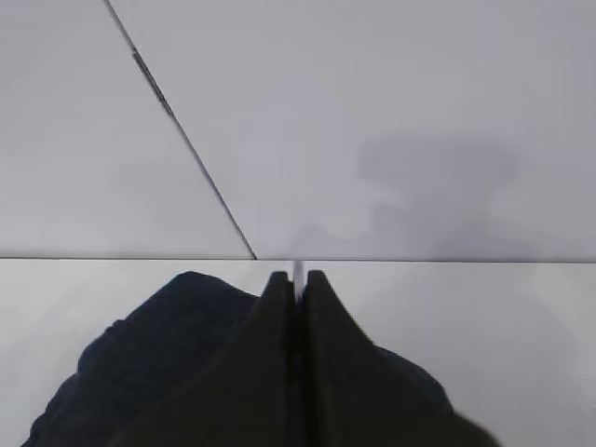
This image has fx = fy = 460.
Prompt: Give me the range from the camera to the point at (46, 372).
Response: 40.2 cm or so.

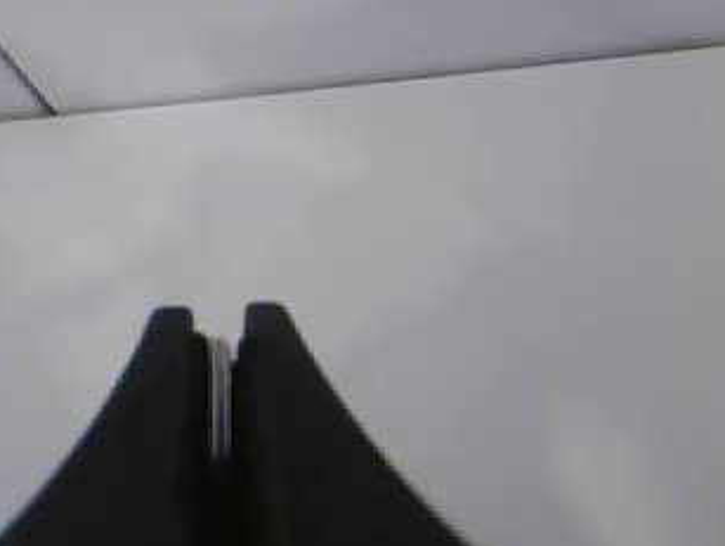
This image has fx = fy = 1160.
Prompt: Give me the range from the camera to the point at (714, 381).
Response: 30.6 cm or so.

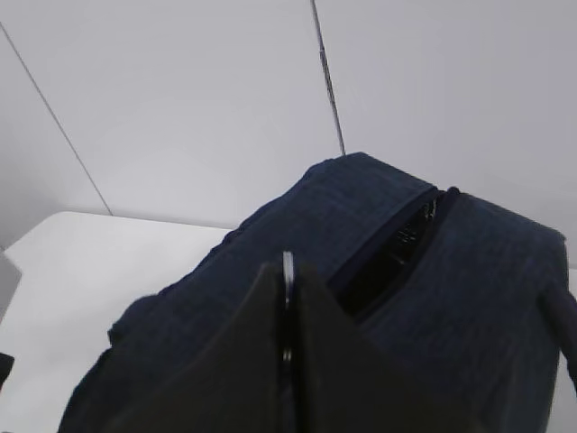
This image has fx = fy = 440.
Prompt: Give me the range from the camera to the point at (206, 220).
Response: 57.5 cm or so.

